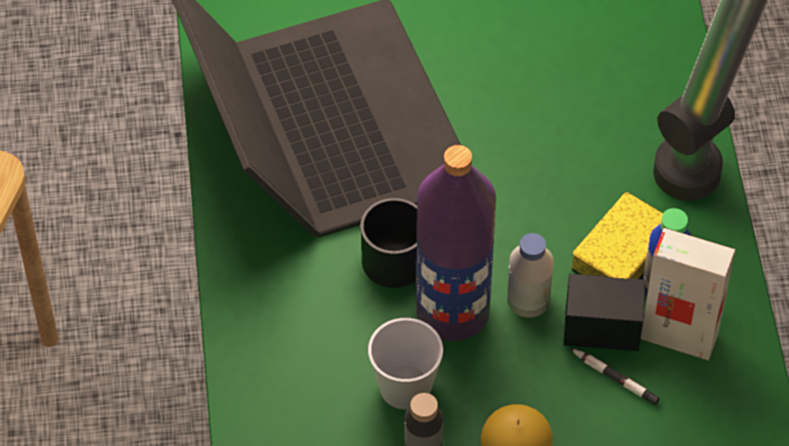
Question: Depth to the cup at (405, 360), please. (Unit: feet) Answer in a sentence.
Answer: It's about 9.4 ft away.

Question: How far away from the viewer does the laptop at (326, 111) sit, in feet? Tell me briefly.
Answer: Looks like 10.1 ft.

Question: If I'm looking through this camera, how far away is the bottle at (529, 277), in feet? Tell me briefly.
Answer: 9.3 ft or so.

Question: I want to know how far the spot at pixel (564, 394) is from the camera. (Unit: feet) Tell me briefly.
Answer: 9.3 ft from the camera.

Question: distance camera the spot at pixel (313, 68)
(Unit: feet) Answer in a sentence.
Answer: The depth is 10.2 ft.

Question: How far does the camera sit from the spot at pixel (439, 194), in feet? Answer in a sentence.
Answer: That's 8.8 ft.

